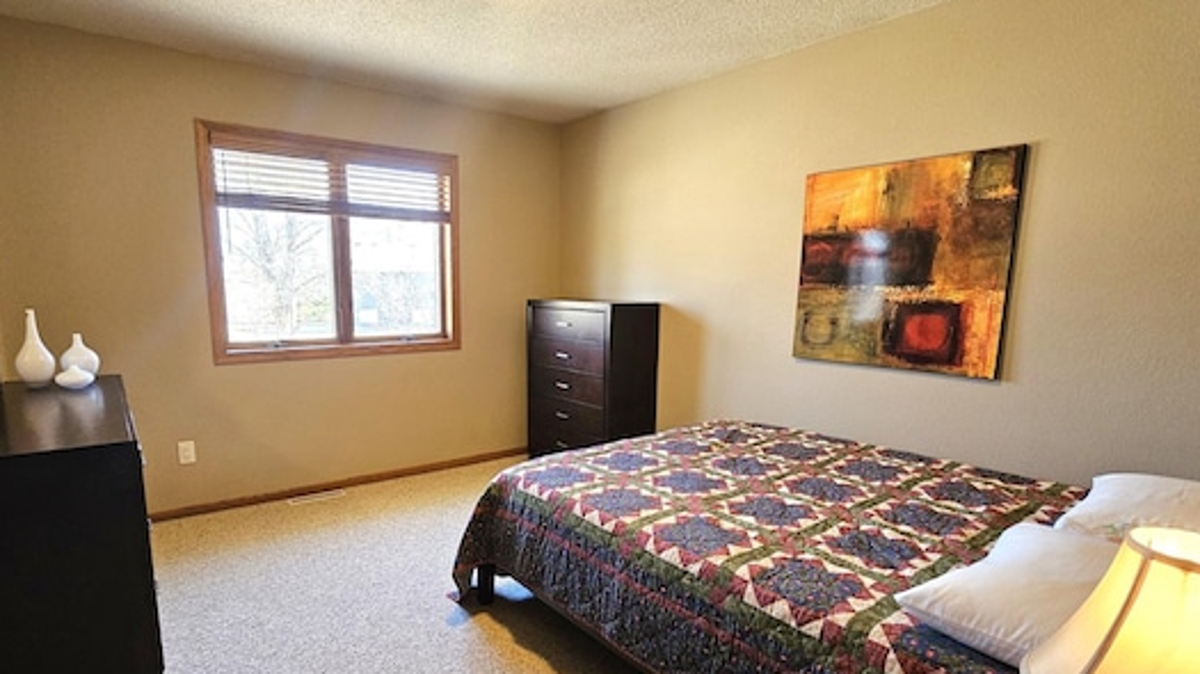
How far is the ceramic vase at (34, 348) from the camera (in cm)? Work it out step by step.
Opposite edges: (25, 310), (54, 377)
Real span ≈ 29.7 cm
Span in pixels = √((54 − 25)² + (377 − 310)²) = 73 px
Focal length ≈ 640 px
Depth = focal length × real span ÷ span in pixels = 640 × 29.7 ÷ 73 = 260.4 cm
